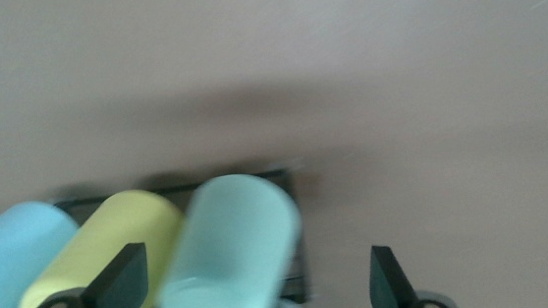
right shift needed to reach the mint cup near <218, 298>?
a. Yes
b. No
b.
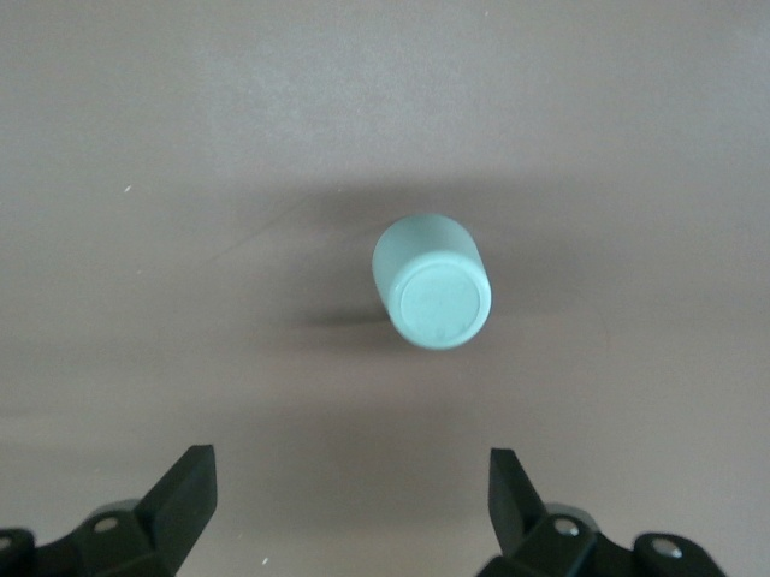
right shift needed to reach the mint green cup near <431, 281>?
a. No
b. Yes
b.
